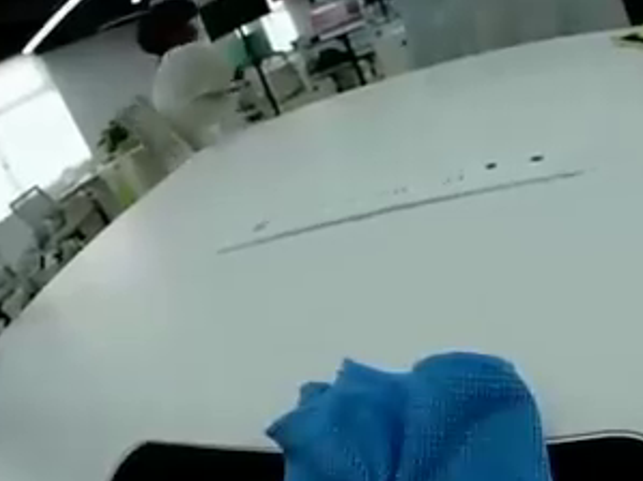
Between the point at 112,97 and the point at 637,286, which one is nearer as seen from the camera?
the point at 637,286

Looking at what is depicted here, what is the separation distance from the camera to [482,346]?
0.170 metres

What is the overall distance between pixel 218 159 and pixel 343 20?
2227 millimetres

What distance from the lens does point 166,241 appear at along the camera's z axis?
49.0cm

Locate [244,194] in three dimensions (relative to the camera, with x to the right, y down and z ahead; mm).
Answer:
(-87, -53, 508)

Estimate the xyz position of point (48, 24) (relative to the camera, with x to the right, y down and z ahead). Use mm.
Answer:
(-3043, -2519, 4012)

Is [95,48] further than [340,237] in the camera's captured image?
Yes

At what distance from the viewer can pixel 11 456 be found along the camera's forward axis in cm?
24.9

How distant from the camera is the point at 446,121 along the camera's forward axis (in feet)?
1.439

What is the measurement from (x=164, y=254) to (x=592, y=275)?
0.397m

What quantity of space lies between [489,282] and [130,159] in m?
3.484

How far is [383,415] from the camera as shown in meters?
0.123

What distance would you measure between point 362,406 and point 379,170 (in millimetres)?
287

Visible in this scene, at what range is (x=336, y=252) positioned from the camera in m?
0.293

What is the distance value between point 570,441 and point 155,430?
0.194m

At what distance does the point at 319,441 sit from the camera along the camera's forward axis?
0.124m

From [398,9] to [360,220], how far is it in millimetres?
695

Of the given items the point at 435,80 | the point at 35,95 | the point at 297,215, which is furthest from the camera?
the point at 35,95

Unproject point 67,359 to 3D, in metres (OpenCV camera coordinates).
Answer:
(-0.224, 0.097, 0.344)

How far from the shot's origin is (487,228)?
0.242 metres

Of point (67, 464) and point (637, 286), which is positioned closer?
point (637, 286)

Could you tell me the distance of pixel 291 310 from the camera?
0.254m

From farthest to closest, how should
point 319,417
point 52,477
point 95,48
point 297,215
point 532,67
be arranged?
point 95,48 → point 532,67 → point 297,215 → point 52,477 → point 319,417
